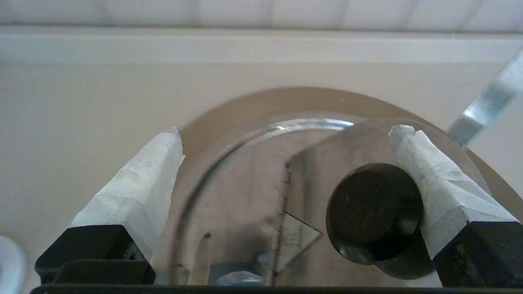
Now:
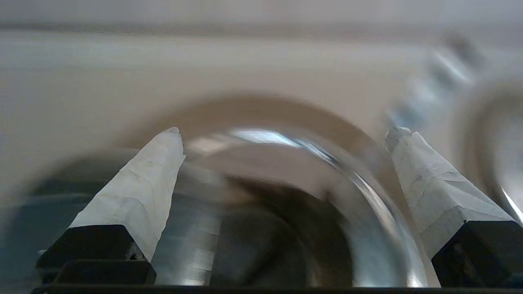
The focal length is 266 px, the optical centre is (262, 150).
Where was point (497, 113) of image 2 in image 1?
out of view
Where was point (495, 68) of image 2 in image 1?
out of view
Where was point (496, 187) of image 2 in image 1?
out of view
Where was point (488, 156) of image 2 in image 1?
out of view
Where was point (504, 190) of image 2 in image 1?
out of view
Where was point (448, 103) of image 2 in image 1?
out of view
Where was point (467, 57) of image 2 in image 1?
out of view
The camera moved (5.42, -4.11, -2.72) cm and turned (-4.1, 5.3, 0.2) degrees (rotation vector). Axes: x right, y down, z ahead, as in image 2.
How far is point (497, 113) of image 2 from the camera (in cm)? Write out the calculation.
Same point in image 1: out of view, so can't triangulate
Estimated depth ≈ 30.9 cm
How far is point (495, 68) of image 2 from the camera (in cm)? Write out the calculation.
Same point in image 1: out of view, so can't triangulate
Estimated depth ≈ 33.7 cm
